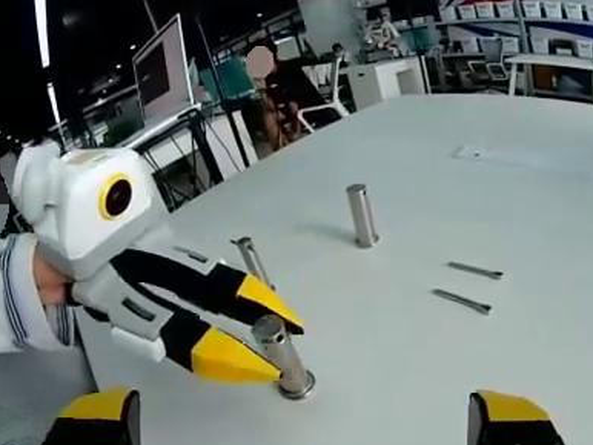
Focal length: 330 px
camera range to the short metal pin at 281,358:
18.2 cm
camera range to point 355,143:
67.9 cm
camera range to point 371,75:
316.9 cm
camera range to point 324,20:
500.9 cm
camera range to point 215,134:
196.4 cm
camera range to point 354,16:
473.2 cm
